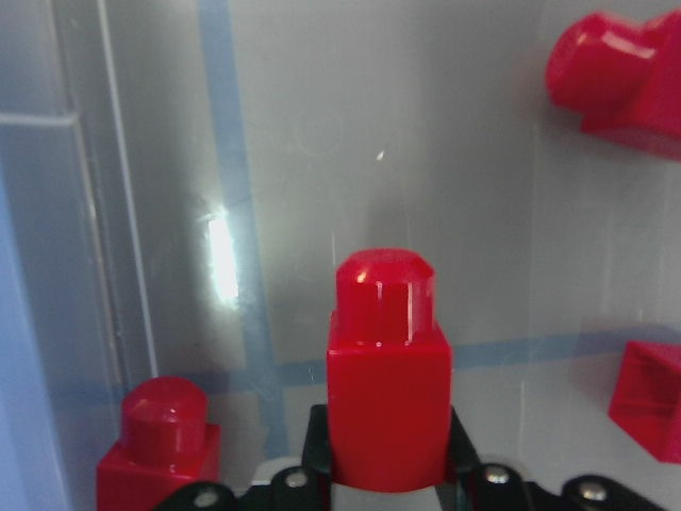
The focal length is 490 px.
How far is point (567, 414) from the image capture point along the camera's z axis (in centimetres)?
20.5

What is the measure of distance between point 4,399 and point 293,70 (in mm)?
155

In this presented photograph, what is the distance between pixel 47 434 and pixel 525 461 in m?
0.186

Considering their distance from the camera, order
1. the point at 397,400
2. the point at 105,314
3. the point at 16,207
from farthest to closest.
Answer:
the point at 105,314, the point at 16,207, the point at 397,400

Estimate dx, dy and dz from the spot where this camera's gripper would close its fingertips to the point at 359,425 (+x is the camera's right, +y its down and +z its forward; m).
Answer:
(-0.008, -0.014, -0.032)

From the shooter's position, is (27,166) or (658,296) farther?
(658,296)

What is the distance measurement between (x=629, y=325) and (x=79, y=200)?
0.707 ft

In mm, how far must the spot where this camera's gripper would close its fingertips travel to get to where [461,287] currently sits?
65

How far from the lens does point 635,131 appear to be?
0.158 meters

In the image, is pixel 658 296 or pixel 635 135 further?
pixel 658 296

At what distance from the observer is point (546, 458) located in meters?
0.208

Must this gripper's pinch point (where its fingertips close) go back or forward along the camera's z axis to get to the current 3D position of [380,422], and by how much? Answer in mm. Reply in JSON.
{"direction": "back", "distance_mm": 32}

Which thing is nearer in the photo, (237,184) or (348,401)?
(348,401)

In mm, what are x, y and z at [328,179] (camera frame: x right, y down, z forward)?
(-6, -28, 183)

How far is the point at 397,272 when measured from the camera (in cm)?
12.9

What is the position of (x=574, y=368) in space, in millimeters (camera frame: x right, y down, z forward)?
(93, 47, 201)

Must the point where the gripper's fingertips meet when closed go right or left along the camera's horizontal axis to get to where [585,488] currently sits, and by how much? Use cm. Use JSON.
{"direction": "right", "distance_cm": 3.9}

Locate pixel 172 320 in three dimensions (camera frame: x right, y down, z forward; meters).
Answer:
(-0.067, 0.026, 0.190)

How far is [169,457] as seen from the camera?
16.5 centimetres

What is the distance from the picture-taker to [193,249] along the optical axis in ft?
0.610

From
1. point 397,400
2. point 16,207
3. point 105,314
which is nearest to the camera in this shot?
point 397,400

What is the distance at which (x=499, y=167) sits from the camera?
0.185m

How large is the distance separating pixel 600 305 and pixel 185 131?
6.82 inches

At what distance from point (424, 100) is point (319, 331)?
0.096 metres

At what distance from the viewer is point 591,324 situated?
198 millimetres

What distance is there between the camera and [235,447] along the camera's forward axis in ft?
0.660

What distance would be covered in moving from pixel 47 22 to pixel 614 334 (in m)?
0.240
